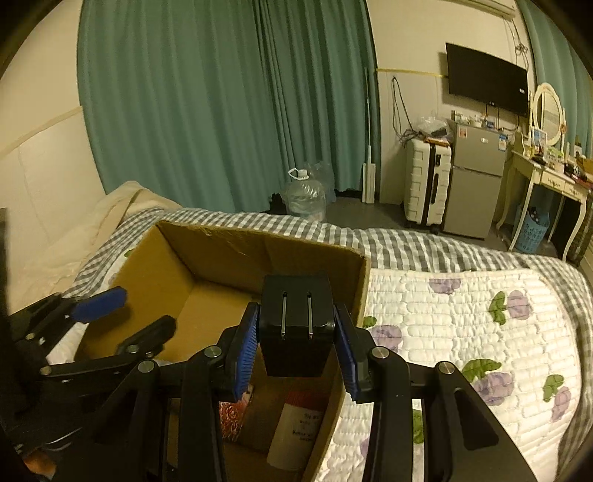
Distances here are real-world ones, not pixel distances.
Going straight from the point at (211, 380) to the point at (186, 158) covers 134.2 cm.
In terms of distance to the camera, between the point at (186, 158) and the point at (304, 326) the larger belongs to the point at (186, 158).
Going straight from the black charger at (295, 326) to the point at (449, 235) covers 172.0 cm.
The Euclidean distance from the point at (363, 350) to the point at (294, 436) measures 13.6 cm.
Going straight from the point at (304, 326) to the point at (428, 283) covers 21.9 cm.
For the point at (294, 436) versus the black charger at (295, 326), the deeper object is the point at (294, 436).
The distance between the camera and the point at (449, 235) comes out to 139.7 cm.
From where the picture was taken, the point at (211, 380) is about 6.2 cm away.
